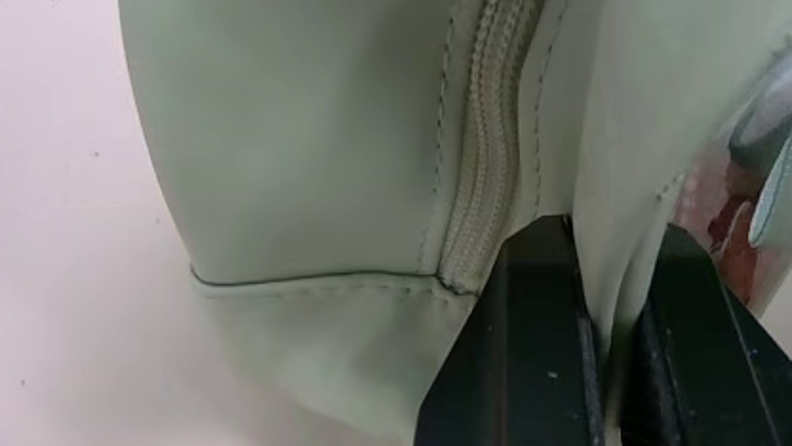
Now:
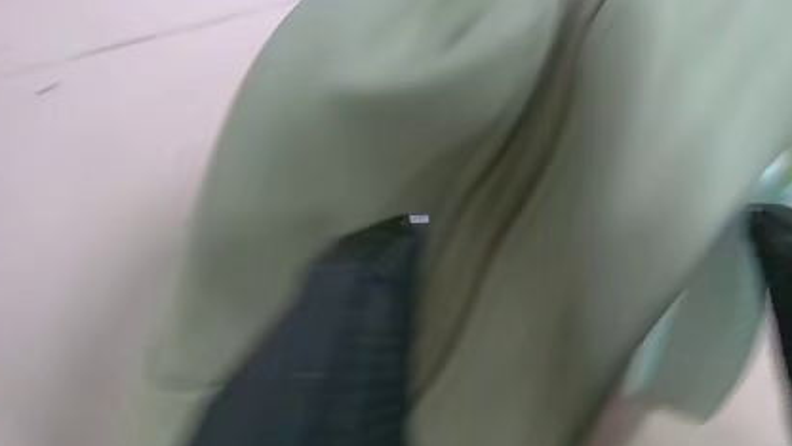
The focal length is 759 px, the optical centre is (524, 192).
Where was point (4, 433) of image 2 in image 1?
[100, 329]
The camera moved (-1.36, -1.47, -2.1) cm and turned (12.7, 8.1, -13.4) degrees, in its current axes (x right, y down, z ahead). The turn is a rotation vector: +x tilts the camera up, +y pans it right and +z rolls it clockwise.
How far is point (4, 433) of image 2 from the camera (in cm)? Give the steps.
In image 1: (100, 329)
Lens distortion: too large to triangulate
Depth ≈ 18.3 cm
